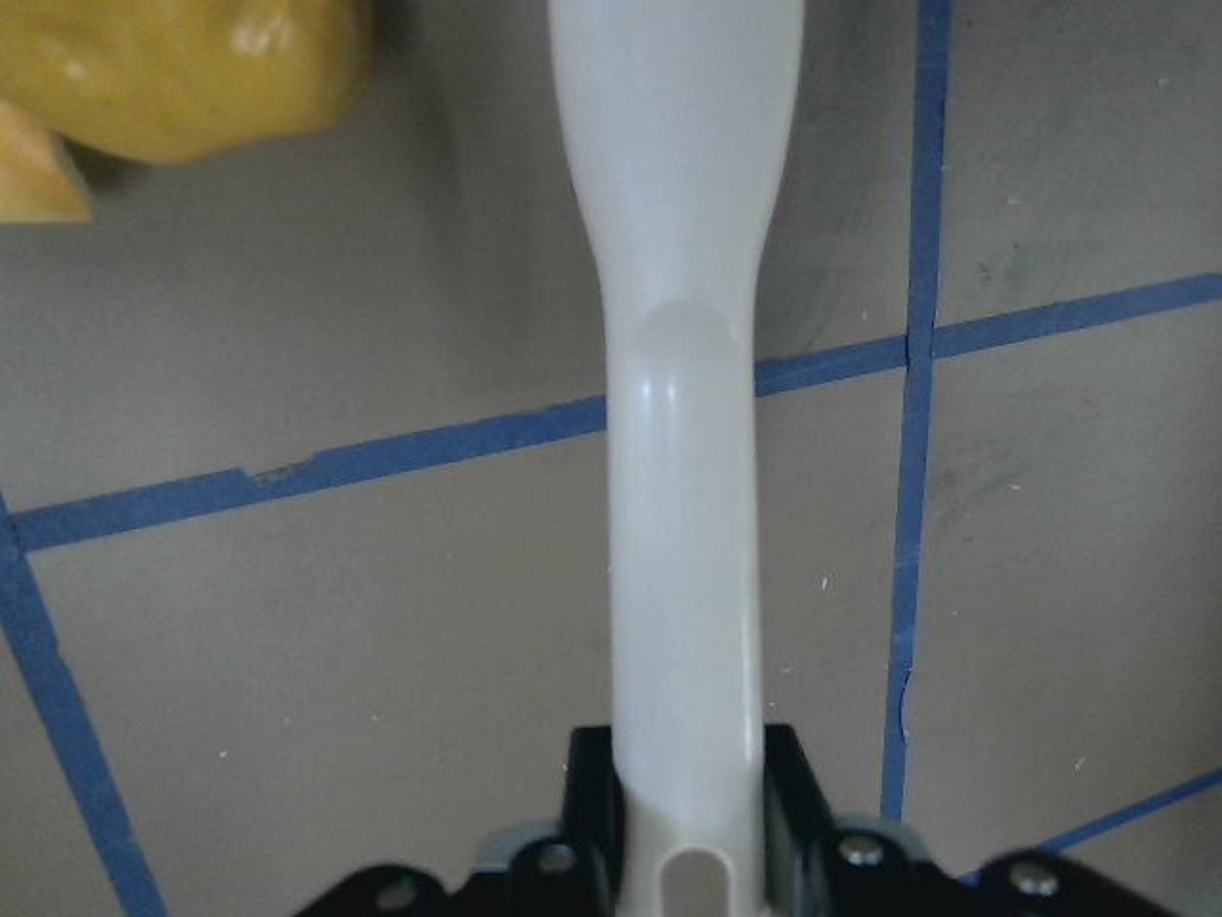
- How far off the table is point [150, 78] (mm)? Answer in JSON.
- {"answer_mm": 49}
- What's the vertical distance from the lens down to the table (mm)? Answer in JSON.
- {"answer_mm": 211}
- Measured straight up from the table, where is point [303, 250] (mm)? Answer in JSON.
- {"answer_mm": 0}
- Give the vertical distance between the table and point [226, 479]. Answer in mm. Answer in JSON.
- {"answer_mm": 0}
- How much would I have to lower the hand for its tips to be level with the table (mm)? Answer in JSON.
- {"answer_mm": 96}
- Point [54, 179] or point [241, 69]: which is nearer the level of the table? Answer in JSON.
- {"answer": "point [54, 179]"}
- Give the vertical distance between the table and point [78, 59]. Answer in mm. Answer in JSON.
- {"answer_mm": 48}
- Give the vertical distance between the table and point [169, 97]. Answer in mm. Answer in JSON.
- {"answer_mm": 47}
